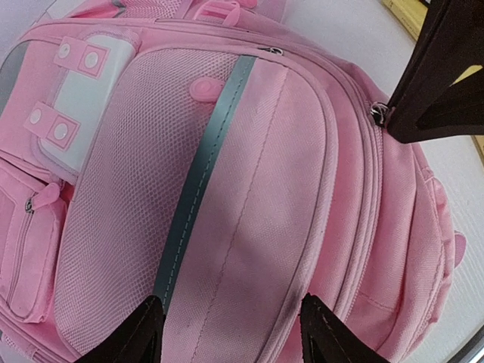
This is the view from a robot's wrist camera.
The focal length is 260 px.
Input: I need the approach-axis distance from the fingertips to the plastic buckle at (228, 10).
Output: 14.2 cm
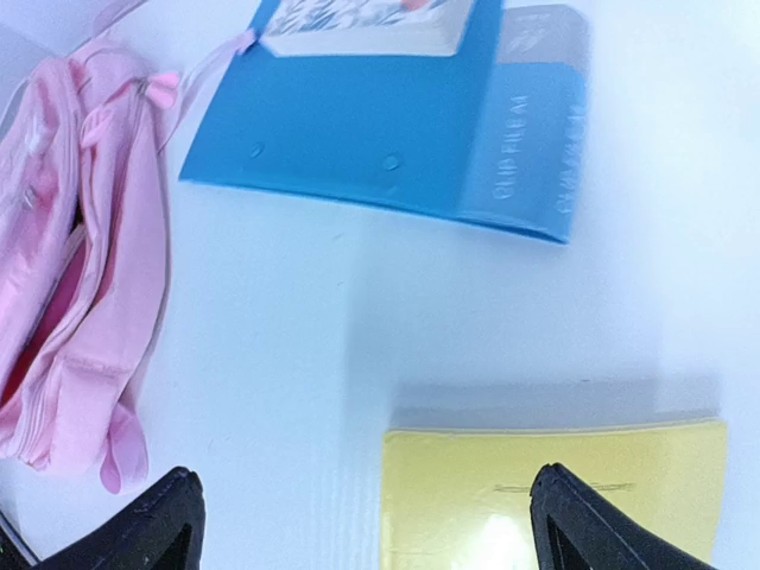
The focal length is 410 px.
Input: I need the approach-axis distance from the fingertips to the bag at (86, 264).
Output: 15.4 cm
